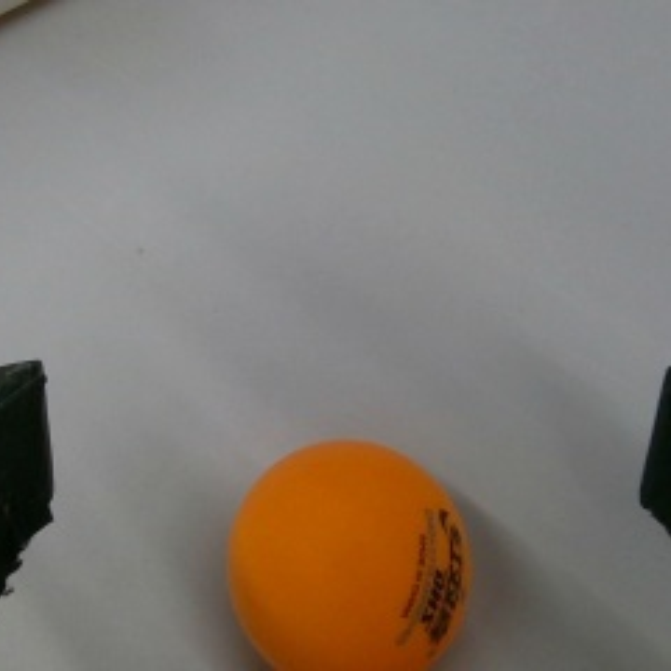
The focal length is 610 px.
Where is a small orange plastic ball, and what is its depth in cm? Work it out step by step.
Pixel: (350, 554)
Opposite edges: (230, 554), (468, 554)
Size in the image = 468 - 230 = 238 px
Actual size ≈ 3.7 cm
Distance = focal length · actual size / size in the image = 610 · 3.7 / 238 = 9.5 cm
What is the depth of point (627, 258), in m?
0.16
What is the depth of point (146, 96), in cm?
20.7
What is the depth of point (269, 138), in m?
0.19
